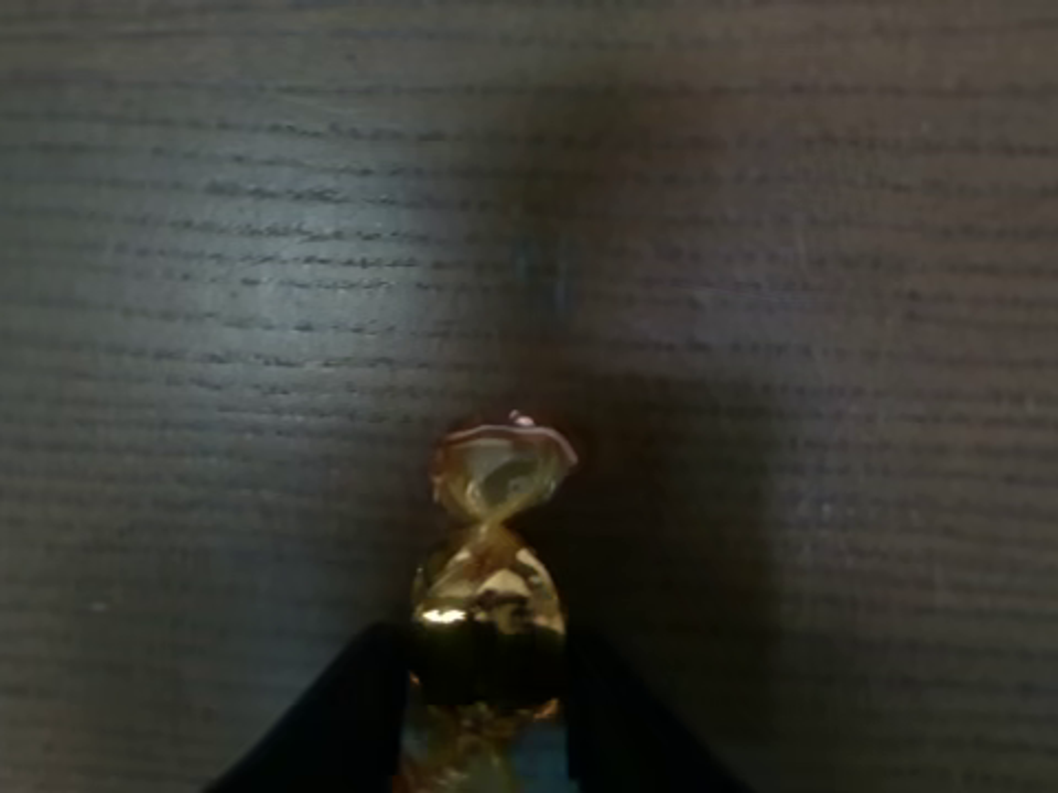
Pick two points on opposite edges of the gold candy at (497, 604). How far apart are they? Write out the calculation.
True size ≈ 1.8 cm
Edges: (414, 598), (563, 610)
Size in pixels = √((563 - 414)² + (610 - 598)²) = 149 px
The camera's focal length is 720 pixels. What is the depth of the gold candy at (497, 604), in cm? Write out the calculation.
Depth = focal length × true size / size in pixels = 720 × 1.8 / 149 = 8.7 cm
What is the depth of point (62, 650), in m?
0.107
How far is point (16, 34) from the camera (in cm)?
9.4
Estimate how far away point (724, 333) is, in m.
0.095
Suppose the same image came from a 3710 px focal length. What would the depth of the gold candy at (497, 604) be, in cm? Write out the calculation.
Depth = focal length × true size / size in pixels = 3710 × 1.8 / 149 = 44.8 cm
